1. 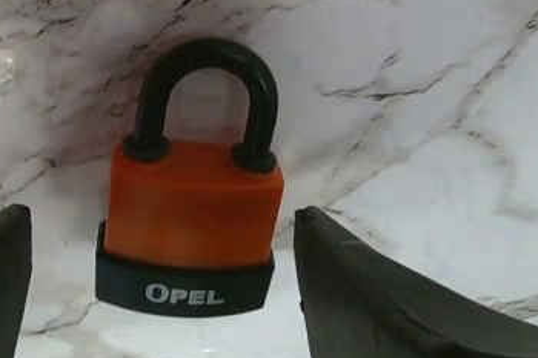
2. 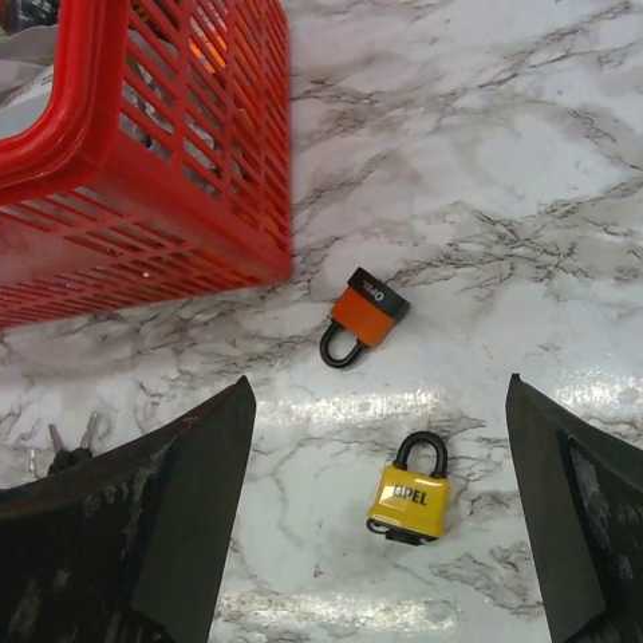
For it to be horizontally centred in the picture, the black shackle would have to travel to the left.
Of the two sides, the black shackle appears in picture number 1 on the left.
